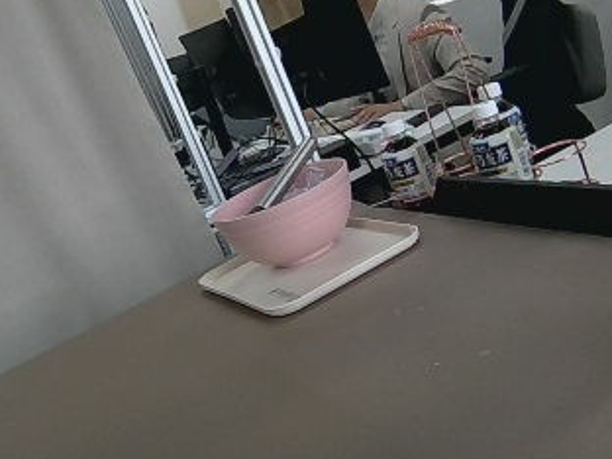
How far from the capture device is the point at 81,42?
189.7 centimetres

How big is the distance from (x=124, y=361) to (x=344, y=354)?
0.358 metres

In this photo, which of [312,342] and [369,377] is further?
[312,342]

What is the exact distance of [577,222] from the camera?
929 millimetres

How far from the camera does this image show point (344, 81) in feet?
7.266

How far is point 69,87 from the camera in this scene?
189.4cm

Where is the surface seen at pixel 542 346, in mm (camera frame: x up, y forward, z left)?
(-92, 729, -187)

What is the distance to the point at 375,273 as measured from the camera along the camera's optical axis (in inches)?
41.33

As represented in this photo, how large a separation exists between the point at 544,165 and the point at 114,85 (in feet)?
3.355

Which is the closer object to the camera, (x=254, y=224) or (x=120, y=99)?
(x=254, y=224)

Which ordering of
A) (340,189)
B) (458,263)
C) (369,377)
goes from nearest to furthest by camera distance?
(369,377)
(458,263)
(340,189)

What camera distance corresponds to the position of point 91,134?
1916 millimetres

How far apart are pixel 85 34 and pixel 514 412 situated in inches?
58.70

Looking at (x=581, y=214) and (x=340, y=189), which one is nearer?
(x=581, y=214)

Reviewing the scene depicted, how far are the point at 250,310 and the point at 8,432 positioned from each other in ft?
1.031

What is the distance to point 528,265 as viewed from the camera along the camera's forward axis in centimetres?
89.6

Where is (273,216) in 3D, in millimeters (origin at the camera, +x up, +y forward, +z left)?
(16, 1141, 41)

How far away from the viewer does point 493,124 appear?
3.728 feet

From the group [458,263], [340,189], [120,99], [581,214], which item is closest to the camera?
[581,214]

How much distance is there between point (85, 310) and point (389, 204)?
2.787 ft

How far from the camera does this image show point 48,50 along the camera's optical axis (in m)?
1.866

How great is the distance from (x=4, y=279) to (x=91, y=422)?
989 millimetres

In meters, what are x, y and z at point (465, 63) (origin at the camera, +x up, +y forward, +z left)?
(0.488, 2.681, -0.469)
